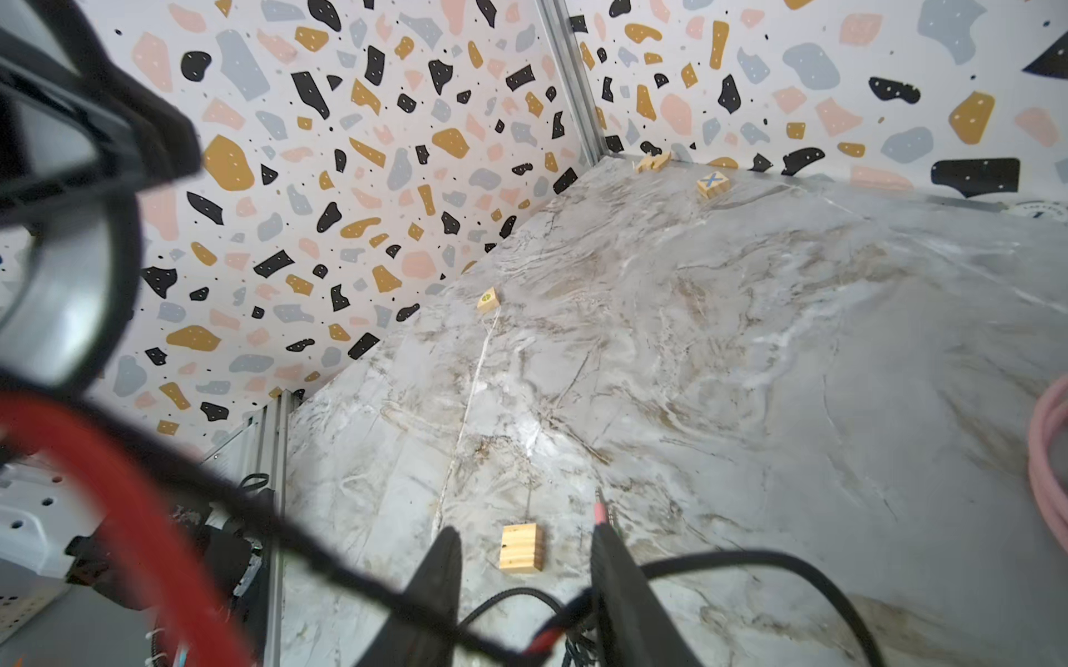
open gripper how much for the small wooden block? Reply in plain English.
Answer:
Around 3.5 cm, I'd say.
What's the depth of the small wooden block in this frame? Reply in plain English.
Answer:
Around 29.0 cm.
